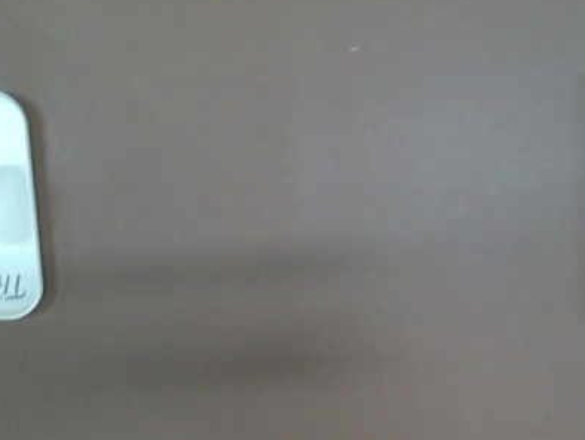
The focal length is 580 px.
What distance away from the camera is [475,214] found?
0.537m

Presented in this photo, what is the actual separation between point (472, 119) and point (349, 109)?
0.117 meters

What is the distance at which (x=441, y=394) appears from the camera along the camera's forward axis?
1.800ft

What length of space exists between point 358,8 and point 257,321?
31.5cm

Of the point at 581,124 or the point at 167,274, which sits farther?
the point at 167,274

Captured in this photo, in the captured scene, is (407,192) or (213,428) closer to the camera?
(407,192)

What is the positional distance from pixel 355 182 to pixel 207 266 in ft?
0.552

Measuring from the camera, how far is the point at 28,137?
602 millimetres

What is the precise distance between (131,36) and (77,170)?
139 mm

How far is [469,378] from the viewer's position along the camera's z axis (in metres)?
0.543

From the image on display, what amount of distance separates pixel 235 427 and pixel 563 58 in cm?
48.2

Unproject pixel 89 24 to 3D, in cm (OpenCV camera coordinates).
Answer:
(-19.0, -18.4, 59.0)

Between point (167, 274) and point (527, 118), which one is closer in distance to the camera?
point (527, 118)

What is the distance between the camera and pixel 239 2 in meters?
0.566

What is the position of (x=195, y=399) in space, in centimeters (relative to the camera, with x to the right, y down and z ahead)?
(-9.8, 18.3, 58.8)

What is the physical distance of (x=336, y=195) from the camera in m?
0.558

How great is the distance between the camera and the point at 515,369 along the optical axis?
21.10 inches

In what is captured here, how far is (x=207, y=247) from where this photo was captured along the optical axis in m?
0.580

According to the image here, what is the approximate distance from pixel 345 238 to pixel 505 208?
0.157m

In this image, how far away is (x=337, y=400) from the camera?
1.855 feet

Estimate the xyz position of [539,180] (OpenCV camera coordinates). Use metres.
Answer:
(0.235, -0.038, 0.527)
